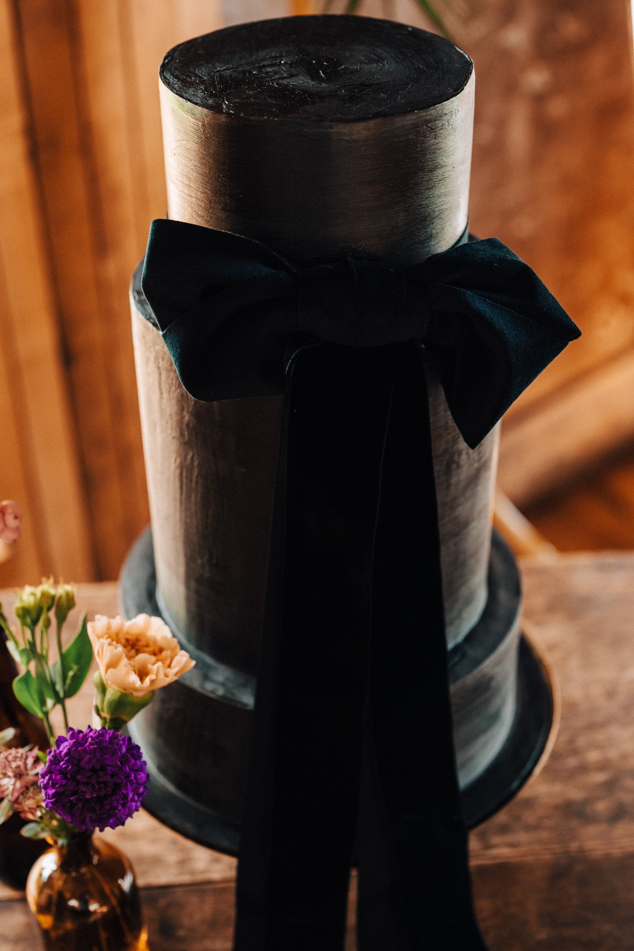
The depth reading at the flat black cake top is 703 mm.
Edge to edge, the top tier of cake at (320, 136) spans 148 mm.
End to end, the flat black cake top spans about 153 mm.
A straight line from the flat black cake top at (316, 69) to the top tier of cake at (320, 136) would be 62 mm long.
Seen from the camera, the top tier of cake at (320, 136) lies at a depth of 659 mm.
